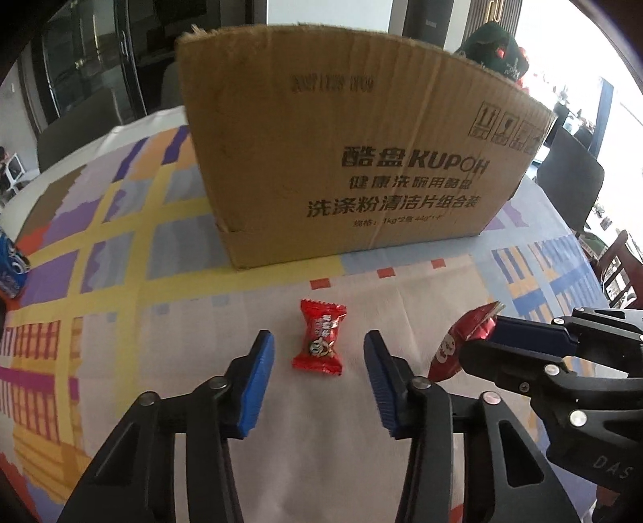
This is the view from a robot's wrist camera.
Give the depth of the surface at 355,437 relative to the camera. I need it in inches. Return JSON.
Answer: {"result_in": 4.7}
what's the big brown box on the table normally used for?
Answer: It's normally used for packing, storing or shipping goods.
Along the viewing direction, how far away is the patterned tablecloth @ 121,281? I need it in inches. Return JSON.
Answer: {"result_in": 6.4}
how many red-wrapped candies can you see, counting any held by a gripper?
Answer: There are two red-wrapped candies, one on the table and one at the right gripper.
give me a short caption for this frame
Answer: Robot grippers working in front of a cardboard box on a colorful tablecloth.
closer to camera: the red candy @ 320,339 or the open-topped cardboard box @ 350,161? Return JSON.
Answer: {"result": "open-topped cardboard box"}
